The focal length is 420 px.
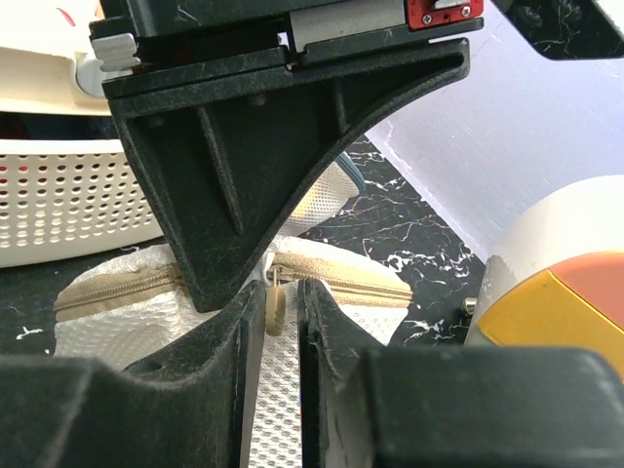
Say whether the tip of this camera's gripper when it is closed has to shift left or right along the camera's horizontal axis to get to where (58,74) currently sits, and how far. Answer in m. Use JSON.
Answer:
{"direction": "left", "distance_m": 0.115}

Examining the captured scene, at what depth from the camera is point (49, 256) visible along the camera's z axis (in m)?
0.32

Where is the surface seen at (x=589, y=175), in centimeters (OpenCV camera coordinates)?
(36.3, -7.6, 55.6)

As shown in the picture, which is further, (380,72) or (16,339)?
(16,339)

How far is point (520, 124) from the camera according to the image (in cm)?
60.2

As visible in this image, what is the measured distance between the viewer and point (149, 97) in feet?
0.35

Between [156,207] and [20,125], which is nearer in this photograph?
[156,207]

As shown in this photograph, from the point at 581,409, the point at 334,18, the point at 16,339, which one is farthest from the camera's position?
the point at 16,339

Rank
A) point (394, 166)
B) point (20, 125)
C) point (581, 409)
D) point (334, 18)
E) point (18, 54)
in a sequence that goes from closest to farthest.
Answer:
point (581, 409)
point (334, 18)
point (18, 54)
point (20, 125)
point (394, 166)

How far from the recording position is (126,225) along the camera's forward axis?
0.34m

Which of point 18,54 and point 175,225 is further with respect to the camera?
point 18,54

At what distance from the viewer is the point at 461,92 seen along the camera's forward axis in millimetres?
651

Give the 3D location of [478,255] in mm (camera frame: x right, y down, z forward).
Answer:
(254, 34, 651)

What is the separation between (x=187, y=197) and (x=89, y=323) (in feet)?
0.21

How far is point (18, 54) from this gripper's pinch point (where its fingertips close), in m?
0.17

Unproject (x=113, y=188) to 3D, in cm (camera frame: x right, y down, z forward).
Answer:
(-14.1, -3.2, 29.7)

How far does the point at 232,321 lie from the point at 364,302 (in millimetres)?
76

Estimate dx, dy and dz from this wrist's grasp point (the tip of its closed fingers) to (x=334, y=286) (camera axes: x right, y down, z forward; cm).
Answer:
(2.0, 0.1, 0.8)

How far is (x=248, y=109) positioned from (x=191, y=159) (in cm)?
2.3

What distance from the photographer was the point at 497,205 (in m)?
0.64

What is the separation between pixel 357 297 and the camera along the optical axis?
16.1 centimetres

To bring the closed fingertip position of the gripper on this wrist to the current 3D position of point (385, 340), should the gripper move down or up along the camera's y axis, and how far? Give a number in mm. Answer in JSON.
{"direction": "down", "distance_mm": 25}

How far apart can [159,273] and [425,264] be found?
0.46m

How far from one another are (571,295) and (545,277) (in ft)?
0.07

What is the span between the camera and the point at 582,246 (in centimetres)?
32.0

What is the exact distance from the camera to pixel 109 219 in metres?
0.32

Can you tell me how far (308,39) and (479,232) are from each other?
62.2 centimetres
